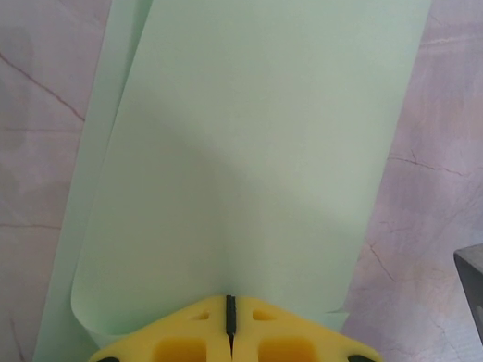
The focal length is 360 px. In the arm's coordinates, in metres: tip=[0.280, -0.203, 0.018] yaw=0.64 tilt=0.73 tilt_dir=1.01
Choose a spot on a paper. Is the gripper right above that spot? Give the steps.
Paper: pixel (253, 142)
Going straight down, the gripper lands at: (224, 312)
Error right in the image ~ 0.009 m
Error up in the image ~ 0.043 m
Image right, in the arm's axes = (cos(yaw), sin(yaw)) = (cos(0.64), sin(0.64)) = (0.802, 0.597)
Image up, in the arm's axes = (-sin(yaw), cos(yaw)) = (-0.597, 0.802)
Move = error right * image right + error up * image up = 0.009 * (0.802, 0.597) + 0.043 * (-0.597, 0.802) = (-0.018, 0.040) m
New position = tip + move = (0.280, -0.203) + (-0.018, 0.040) = (0.262, -0.163) m
Length of the move = sqrt((-0.018)**2 + 0.040**2) = 0.044 m
Lined up (within 0.02 m)? 0.044 >= 0.02, so no
